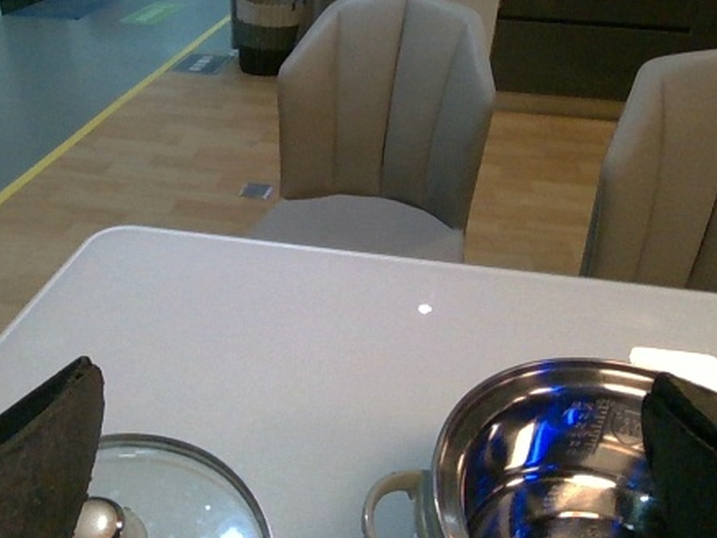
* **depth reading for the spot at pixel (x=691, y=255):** 1254 mm.
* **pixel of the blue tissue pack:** Not visible.
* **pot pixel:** (x=557, y=501)
